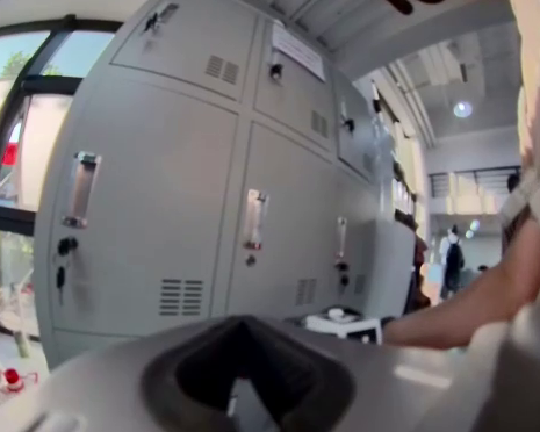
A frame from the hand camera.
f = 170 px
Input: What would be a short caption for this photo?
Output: Grey metal lockers in a bright indoor space
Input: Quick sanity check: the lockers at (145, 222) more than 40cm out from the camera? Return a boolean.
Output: false
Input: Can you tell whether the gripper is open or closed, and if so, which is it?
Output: It isn't clear from this photo whether the gripper is open or closed.
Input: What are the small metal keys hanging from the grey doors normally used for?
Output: Locking and unlocking the doors
